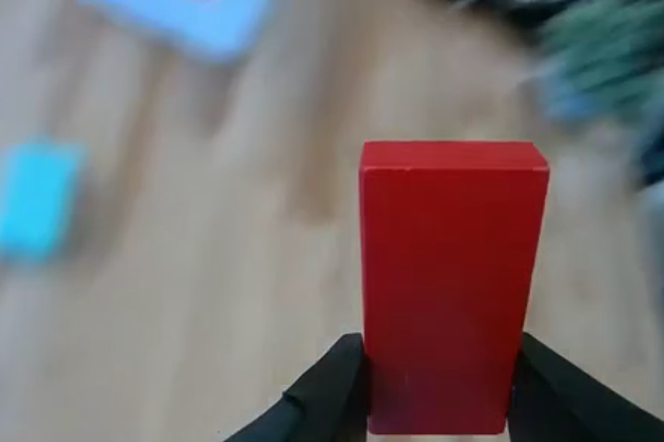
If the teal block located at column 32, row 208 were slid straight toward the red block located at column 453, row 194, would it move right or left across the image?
right
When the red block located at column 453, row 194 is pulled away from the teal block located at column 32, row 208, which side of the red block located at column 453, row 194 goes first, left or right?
right
